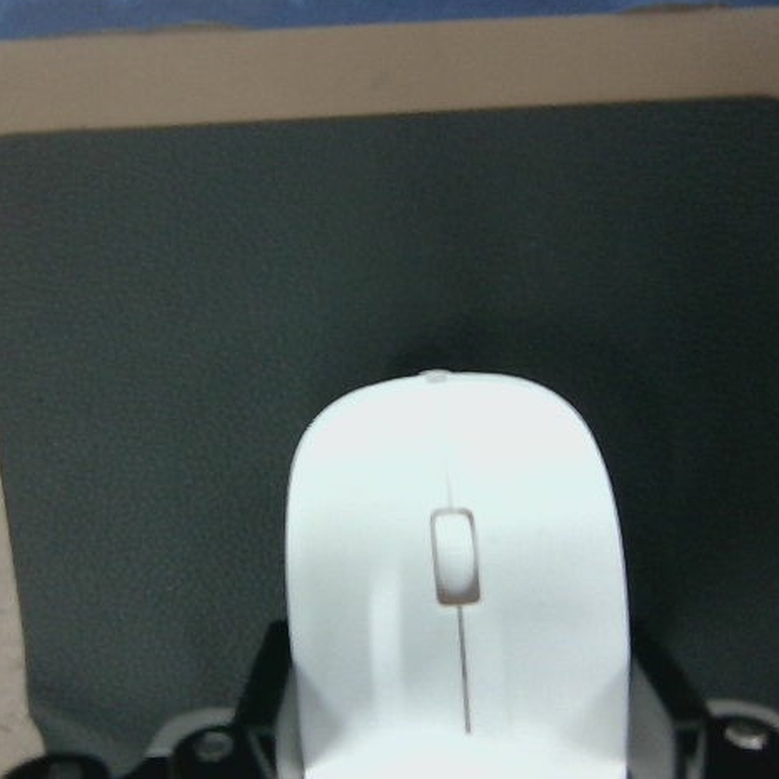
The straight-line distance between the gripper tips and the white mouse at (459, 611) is 1.3 in.
